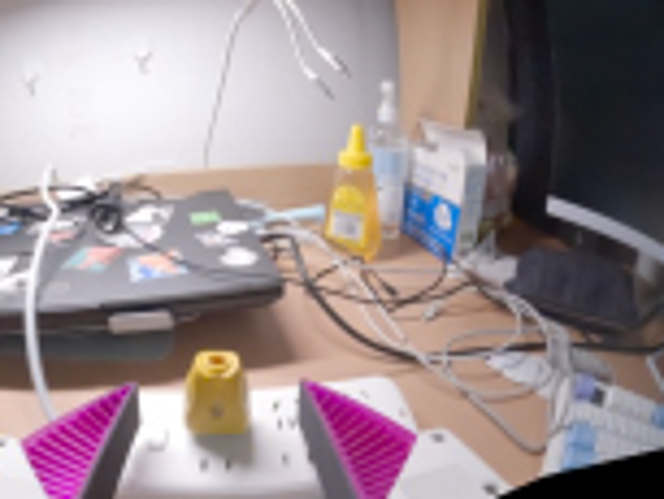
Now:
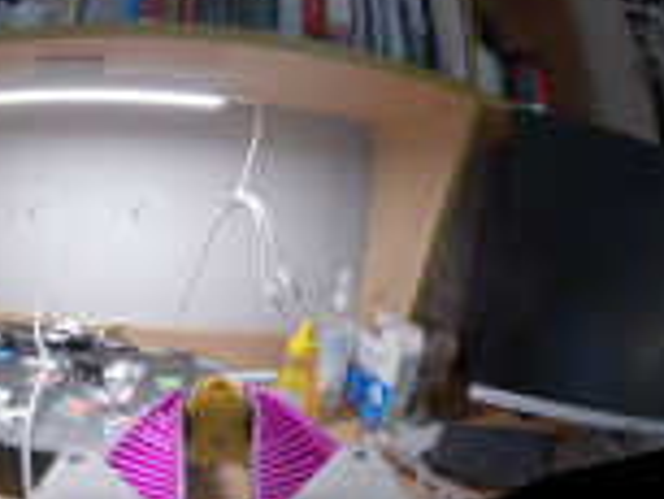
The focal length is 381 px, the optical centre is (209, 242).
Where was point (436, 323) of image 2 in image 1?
[492, 140]
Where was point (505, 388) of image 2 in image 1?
[581, 203]
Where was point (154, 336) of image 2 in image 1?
[180, 180]
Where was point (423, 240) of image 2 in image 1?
[464, 42]
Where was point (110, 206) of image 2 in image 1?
[114, 62]
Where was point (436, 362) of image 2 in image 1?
[497, 186]
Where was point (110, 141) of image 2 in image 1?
out of view
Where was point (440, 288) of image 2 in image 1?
[488, 103]
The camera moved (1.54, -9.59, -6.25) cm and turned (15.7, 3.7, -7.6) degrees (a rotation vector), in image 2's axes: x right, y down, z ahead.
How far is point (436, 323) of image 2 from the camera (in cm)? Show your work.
Same point in image 1: (492, 140)
Lens distortion: too large to triangulate
Depth: about 51.1 cm
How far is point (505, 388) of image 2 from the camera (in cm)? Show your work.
Same point in image 1: (581, 203)
Lens distortion: too large to triangulate
Depth: about 31.8 cm
